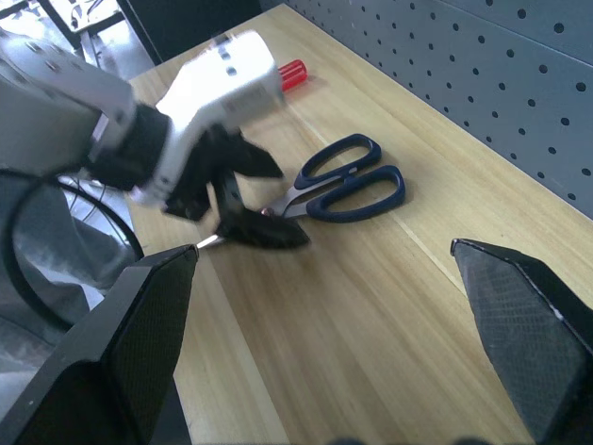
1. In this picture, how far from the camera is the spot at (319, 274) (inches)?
10.5 inches
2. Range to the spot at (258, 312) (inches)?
10.2 inches
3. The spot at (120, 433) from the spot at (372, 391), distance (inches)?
7.1 inches
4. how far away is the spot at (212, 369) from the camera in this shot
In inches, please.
9.6 inches
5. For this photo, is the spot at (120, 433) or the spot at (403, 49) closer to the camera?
The spot at (120, 433)
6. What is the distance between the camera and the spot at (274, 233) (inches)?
10.0 inches
